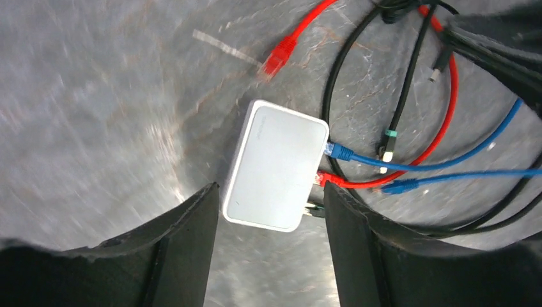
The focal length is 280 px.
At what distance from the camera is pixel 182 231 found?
85 mm

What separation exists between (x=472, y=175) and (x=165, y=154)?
33.2cm

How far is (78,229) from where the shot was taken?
0.737ft

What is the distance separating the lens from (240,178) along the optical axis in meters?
0.225

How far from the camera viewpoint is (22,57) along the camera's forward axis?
0.190 metres

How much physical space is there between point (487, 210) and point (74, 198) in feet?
1.460

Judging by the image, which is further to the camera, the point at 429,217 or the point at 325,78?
the point at 429,217

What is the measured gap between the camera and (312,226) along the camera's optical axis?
11.09 inches

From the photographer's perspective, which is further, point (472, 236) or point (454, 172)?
point (472, 236)

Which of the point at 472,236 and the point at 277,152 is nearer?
the point at 277,152

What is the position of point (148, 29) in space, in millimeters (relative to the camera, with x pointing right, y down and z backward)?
(-95, -94, -206)

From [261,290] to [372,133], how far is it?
19.5 cm

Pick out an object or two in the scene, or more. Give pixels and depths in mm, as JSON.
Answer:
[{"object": "box", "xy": [270, 193], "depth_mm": 236}, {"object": "loose red plug", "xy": [279, 56], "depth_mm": 220}]

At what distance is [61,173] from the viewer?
21.2 centimetres

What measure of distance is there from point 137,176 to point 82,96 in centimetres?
7.2

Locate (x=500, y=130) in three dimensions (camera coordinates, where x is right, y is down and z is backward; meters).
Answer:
(0.256, -0.027, -0.313)

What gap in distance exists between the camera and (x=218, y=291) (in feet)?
0.888

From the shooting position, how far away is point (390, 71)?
0.265 metres
